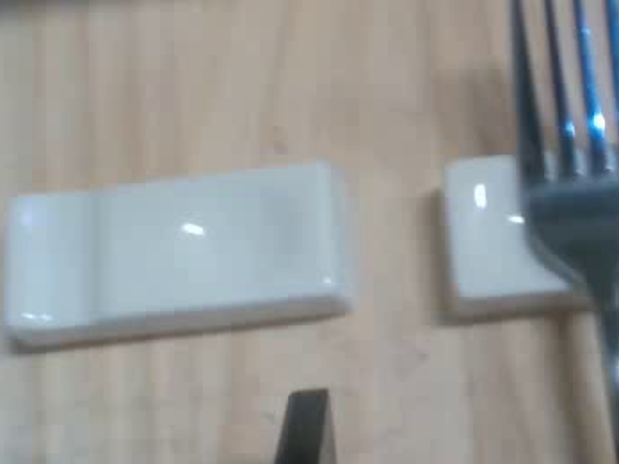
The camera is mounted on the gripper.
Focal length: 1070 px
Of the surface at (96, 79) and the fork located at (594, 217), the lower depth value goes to the fork located at (594, 217).
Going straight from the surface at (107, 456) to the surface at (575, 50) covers 13.8 cm.
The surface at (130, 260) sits 23.9 cm from the camera.
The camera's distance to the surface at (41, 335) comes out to 24.1 cm.
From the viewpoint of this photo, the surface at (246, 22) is 26.7 cm away.
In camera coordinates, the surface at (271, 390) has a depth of 24.1 cm.
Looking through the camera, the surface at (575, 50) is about 23.8 cm away.
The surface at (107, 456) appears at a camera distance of 24.3 cm.
